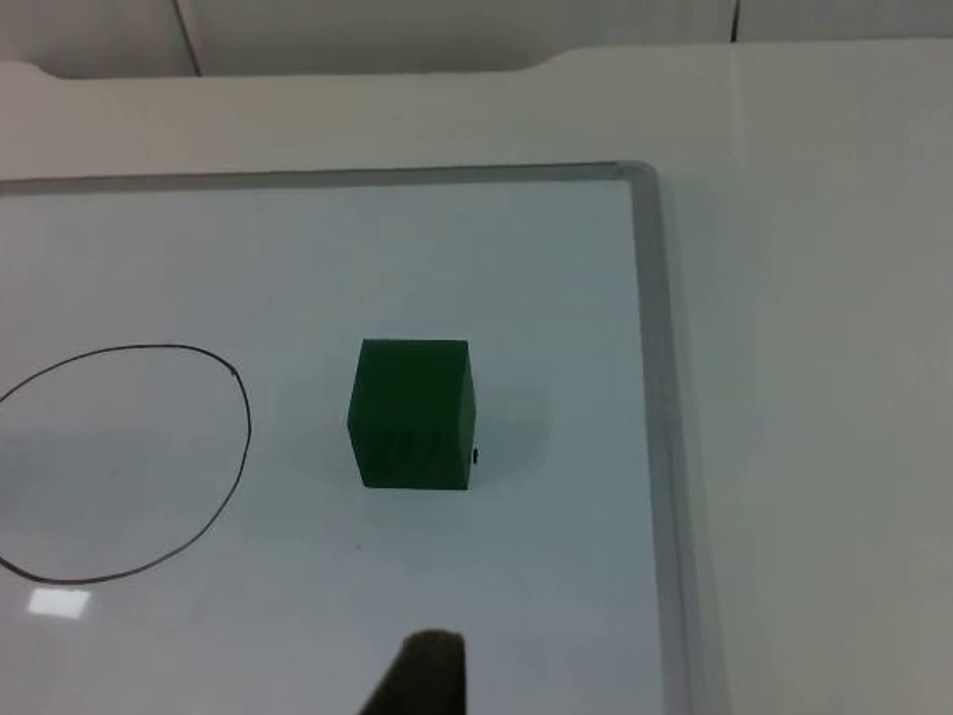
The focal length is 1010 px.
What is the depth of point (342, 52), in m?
0.748
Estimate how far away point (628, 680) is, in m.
0.402
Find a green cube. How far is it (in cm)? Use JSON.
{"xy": [412, 415], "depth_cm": 43.1}
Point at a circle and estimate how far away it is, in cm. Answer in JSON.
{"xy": [245, 419], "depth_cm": 50.4}
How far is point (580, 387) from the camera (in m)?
0.502
